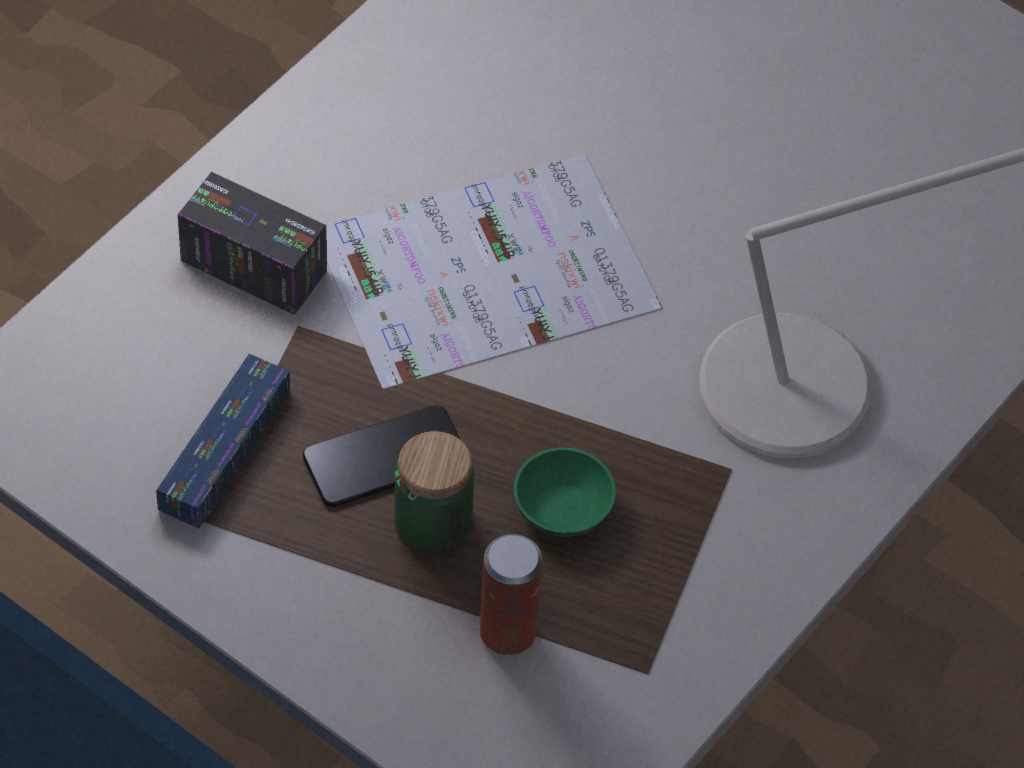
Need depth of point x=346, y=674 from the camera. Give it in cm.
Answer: around 309 centimetres
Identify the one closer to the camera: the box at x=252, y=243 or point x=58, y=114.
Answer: the box at x=252, y=243
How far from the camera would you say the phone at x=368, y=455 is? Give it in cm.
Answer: around 322 centimetres
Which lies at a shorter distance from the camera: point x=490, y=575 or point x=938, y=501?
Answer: point x=490, y=575
